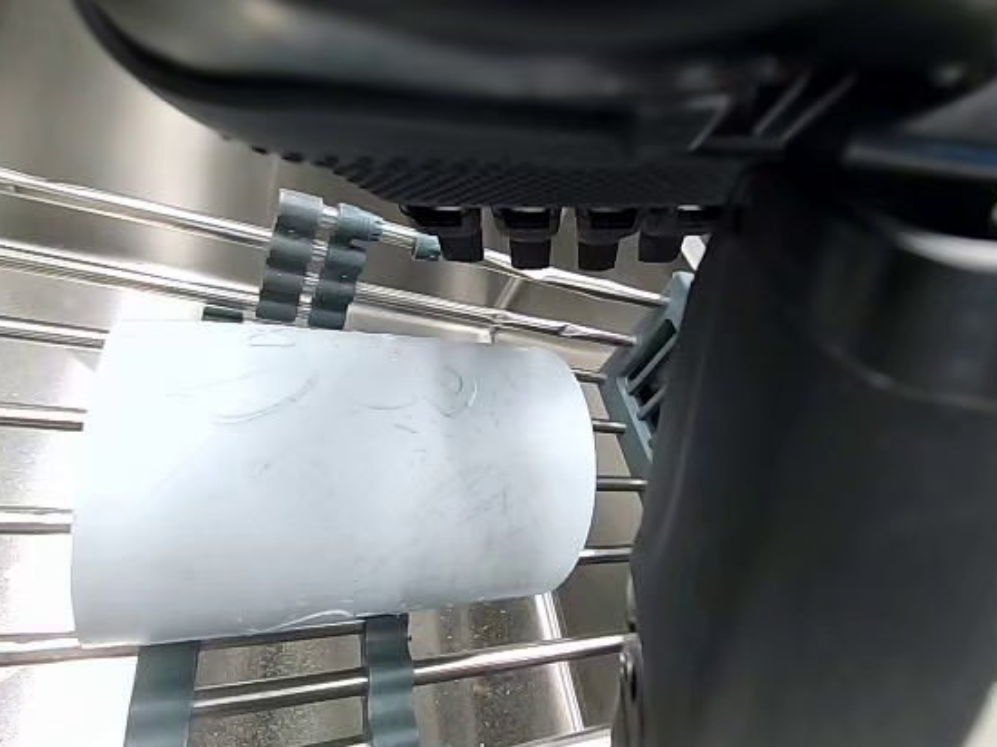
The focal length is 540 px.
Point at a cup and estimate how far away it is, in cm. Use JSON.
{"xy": [329, 485], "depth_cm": 11.1}
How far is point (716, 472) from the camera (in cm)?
5.7
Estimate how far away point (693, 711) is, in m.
0.063
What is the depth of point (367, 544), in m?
0.114
